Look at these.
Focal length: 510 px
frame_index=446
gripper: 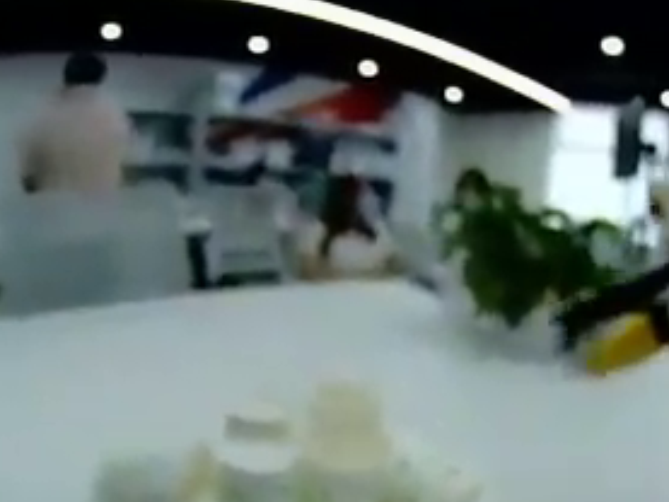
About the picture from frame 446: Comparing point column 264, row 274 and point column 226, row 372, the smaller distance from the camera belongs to point column 226, row 372.
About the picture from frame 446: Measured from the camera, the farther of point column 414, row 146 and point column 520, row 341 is point column 414, row 146.
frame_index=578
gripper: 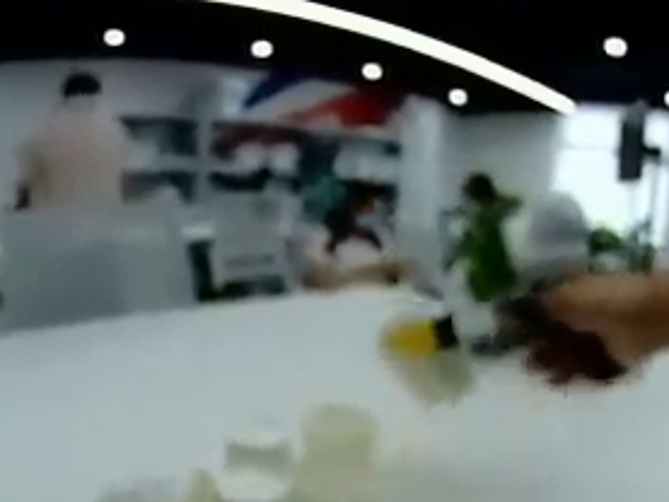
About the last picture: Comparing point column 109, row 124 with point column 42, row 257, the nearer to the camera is point column 42, row 257.
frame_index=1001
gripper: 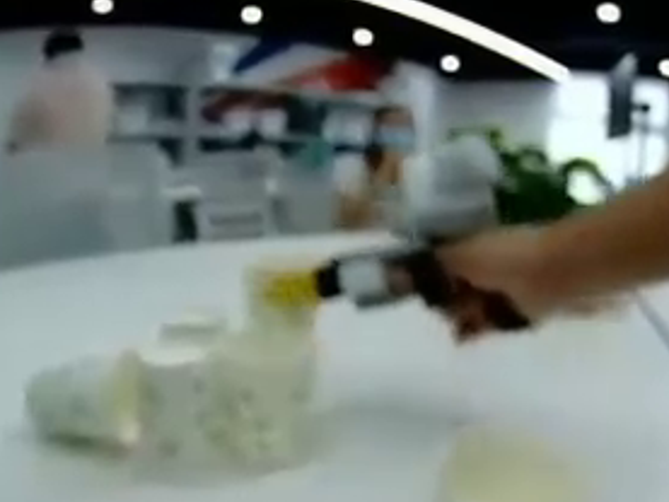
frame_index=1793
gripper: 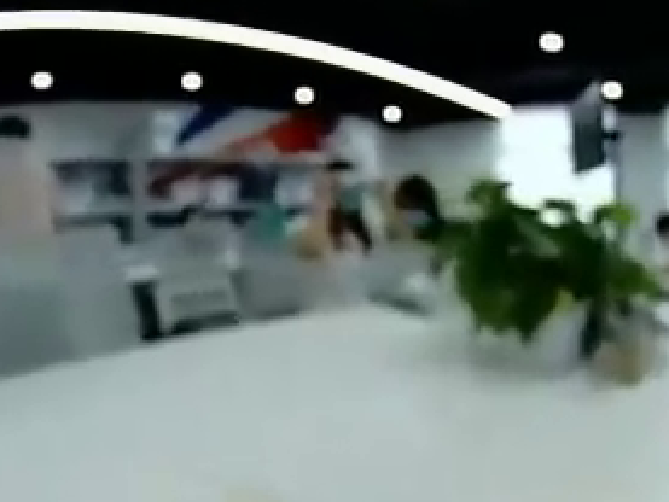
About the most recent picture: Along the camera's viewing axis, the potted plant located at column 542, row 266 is 2 feet out.
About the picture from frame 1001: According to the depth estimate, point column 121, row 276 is 3 feet from the camera.
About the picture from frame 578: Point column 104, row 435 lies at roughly 2 feet from the camera.
